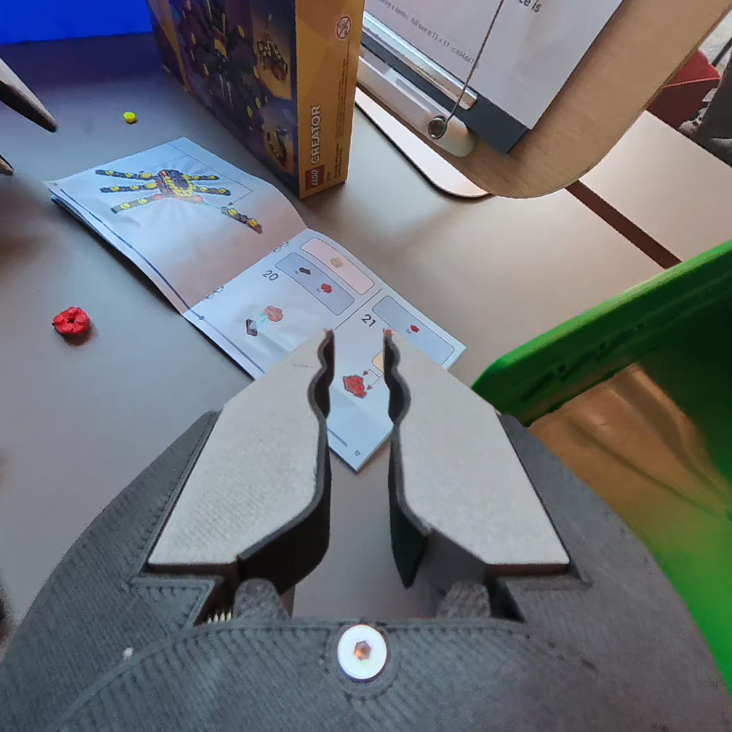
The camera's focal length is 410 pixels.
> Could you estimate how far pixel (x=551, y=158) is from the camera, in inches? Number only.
8.6
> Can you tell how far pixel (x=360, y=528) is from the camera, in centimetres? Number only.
19.0
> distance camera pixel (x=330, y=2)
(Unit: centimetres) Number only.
20.3
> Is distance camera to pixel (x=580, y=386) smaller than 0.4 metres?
Yes
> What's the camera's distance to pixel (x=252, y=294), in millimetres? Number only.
241
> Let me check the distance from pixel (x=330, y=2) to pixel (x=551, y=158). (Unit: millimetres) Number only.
136
